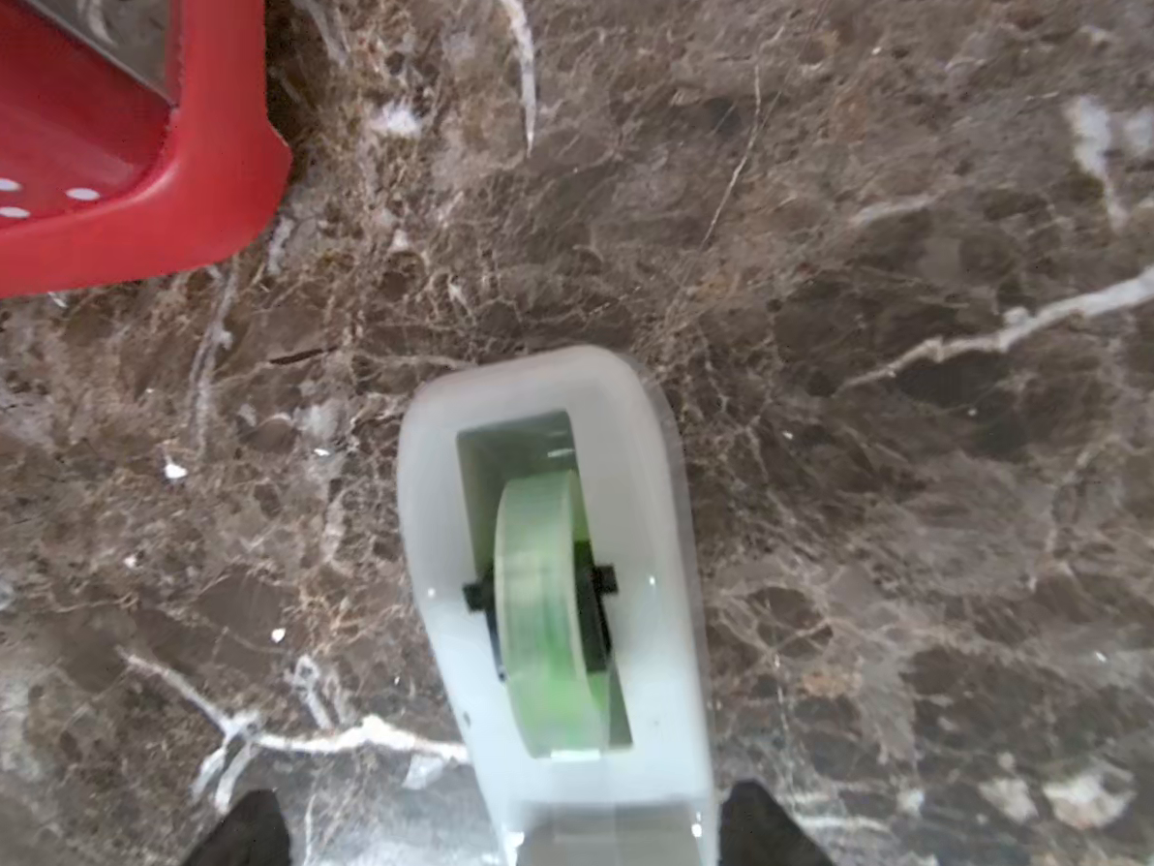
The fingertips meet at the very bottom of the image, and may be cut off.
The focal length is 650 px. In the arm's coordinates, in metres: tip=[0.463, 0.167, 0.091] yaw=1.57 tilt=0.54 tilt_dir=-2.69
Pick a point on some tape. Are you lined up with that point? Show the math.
Tape: at (557, 599)
Going straight down, the gripper lands at: (544, 744)
Offset right in the image ≈ 0.004 m
Offset up in the image ≈ 0.027 m
Image right, in the arm's axes = (cos(yaw), sin(yaw)) = (cos(1.57), sin(1.57)) = (0.001, 1.000)
Image up, in the arm's axes = (-sin(yaw), cos(yaw)) = (-1.000, 0.001)
Move = offset right · image right + offset up · image up = 0.004 · (0.001, 1.000) + 0.027 · (-1.000, 0.001) = (-0.027, 0.004) m
Goal = tip + move = (0.463, 0.167) + (-0.027, 0.004) = (0.436, 0.171) m
Distance to move = √((-0.027)² + 0.004²) = 0.027 m
Lined up (within 0.02 m)? 0.027 ≥ 0.02, so no
